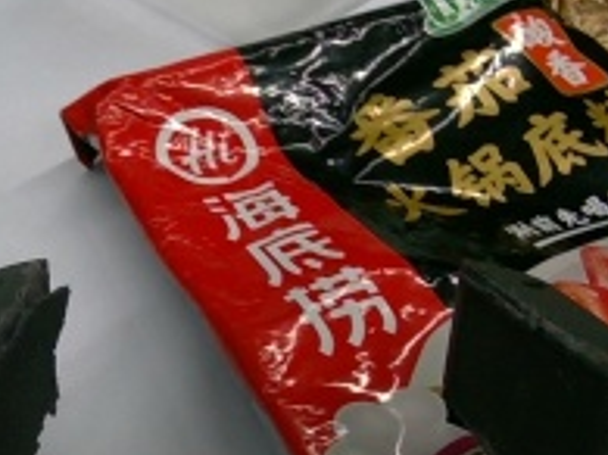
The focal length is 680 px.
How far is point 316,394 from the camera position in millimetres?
121

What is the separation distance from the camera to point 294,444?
0.12 meters

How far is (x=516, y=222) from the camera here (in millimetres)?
168

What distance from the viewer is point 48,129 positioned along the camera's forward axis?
0.716 ft

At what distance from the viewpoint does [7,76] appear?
0.24 meters

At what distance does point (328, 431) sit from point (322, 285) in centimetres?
3.3

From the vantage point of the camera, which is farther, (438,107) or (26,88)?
(26,88)

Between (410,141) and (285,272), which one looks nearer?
(285,272)

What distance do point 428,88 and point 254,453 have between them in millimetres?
109

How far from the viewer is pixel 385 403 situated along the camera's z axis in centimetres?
12.0

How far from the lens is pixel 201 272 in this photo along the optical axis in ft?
0.47

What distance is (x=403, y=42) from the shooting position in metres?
0.20

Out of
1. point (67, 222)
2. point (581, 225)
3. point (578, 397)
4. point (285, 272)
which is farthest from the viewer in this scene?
point (67, 222)

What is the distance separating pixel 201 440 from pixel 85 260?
0.06 m

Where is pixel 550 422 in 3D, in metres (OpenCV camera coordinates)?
(0.027, 0.022, 0.079)

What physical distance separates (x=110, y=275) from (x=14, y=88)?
0.323 feet

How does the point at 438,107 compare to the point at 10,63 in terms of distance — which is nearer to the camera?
the point at 438,107

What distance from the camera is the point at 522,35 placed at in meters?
0.20

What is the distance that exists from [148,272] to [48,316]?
9.2cm

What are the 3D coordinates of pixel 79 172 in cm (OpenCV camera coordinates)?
(-7.0, -1.7, 20.4)

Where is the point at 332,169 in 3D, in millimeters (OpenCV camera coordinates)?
(6, -15, 183)

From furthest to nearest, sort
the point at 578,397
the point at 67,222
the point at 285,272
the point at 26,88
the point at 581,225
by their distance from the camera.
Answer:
the point at 26,88 > the point at 67,222 > the point at 581,225 > the point at 285,272 > the point at 578,397
